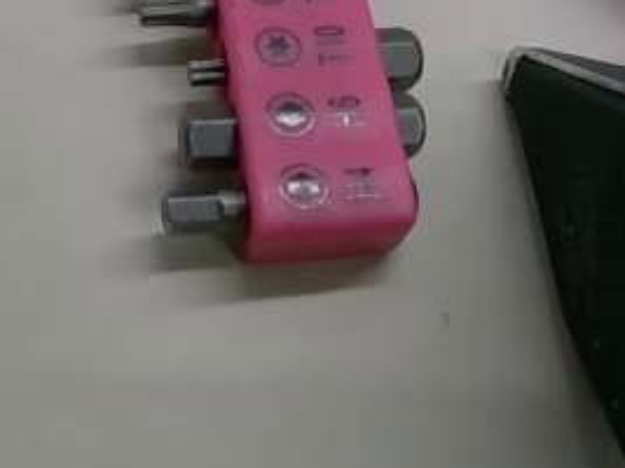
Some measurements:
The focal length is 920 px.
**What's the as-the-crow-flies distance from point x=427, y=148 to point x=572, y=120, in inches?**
0.7 inches

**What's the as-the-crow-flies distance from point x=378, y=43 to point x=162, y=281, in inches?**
1.3 inches

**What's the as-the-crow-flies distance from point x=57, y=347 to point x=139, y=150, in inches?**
0.9 inches

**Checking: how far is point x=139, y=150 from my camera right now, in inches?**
3.9 inches

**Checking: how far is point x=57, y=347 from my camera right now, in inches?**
3.6 inches

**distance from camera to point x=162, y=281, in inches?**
3.7 inches

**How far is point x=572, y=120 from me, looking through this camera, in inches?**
3.6 inches

